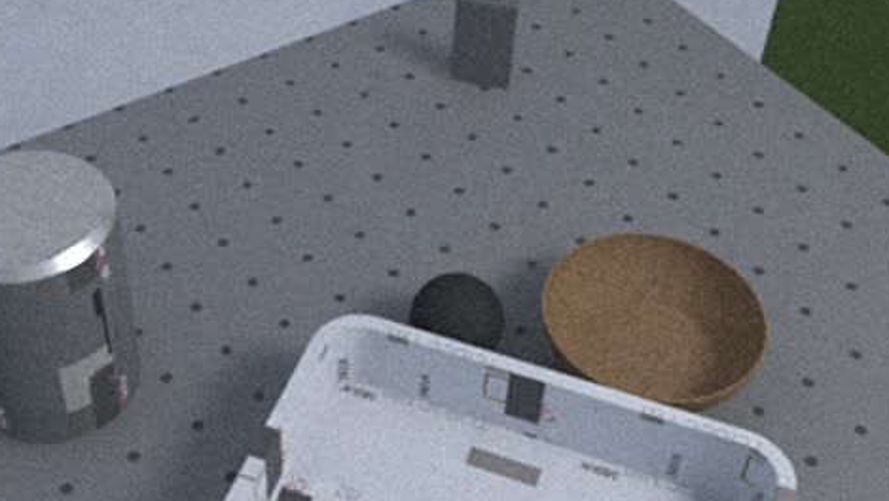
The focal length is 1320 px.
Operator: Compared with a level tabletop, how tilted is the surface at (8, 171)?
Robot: Roughly 0 degrees
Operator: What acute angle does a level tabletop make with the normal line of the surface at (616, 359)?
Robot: Roughly 90 degrees
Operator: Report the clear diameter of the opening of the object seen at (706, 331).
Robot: Roughly 9.6 cm
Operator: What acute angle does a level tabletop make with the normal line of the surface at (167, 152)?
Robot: Roughly 90 degrees
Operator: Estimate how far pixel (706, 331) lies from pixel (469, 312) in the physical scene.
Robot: Roughly 11.9 cm
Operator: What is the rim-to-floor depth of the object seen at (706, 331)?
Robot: Roughly 2.8 cm
